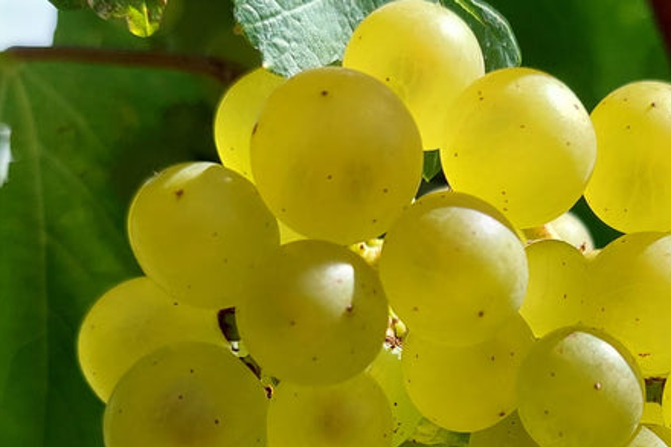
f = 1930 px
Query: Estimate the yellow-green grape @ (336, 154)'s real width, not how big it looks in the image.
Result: 0.6 in.
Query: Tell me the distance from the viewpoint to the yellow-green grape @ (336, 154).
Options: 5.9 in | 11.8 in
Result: 5.9 in
